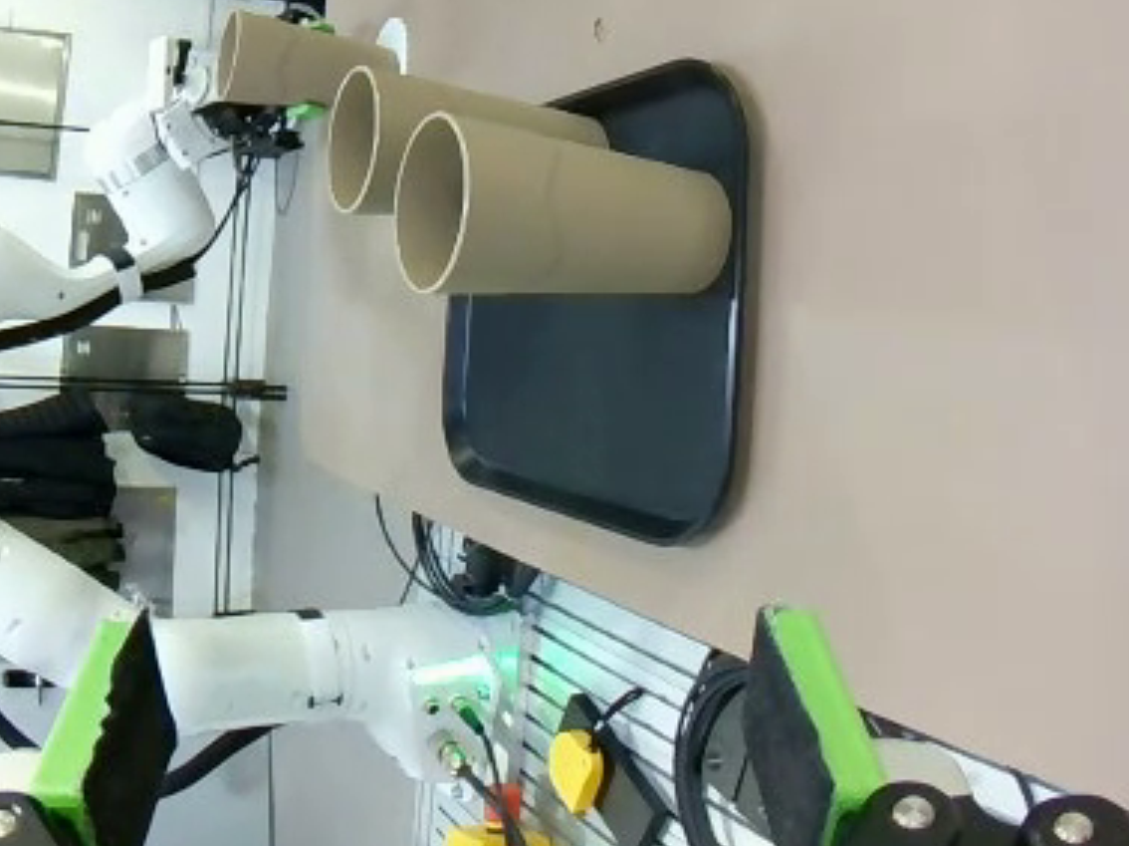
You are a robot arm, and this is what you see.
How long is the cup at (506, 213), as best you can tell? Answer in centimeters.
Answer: around 17.0 centimeters
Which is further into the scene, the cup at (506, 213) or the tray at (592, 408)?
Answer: the tray
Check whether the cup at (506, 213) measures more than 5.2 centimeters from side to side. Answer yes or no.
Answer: yes
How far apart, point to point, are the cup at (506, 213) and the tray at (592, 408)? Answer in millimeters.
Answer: around 215 millimeters
